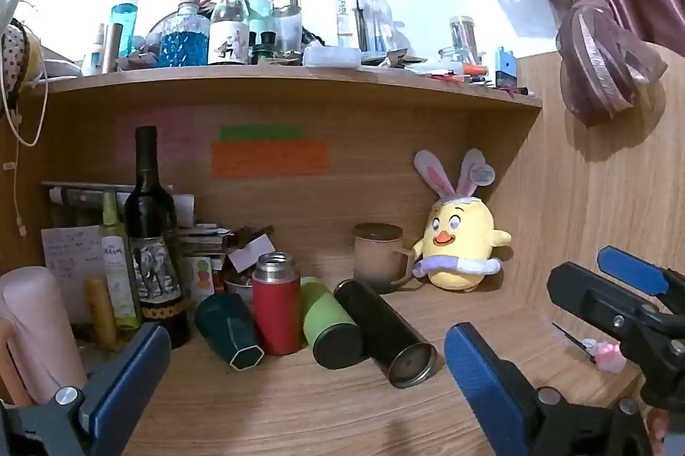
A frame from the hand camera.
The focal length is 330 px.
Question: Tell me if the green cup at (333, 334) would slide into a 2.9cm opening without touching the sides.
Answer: Nope

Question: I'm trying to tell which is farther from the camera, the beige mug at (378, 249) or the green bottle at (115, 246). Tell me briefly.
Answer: The beige mug lies farther out.

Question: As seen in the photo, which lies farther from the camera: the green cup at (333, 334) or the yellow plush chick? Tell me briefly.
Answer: That's the yellow plush chick.

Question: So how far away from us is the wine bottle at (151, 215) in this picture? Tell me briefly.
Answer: Maybe 37.1cm.

